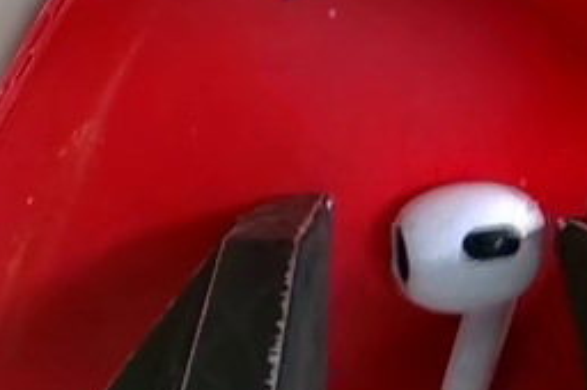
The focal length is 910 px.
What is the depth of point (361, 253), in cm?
11.2
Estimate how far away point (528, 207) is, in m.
0.11
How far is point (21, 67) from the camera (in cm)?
9.2
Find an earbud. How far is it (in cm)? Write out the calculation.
Position in the image: (471, 237)
Edges: (392, 259), (513, 309)
Span in pixels = √((513 − 392)² + (309 − 259)²) = 131 px
Real span ≈ 1.6 cm
Depth = focal length × real span / span in pixels = 910 × 1.6 / 131 = 11.1 cm
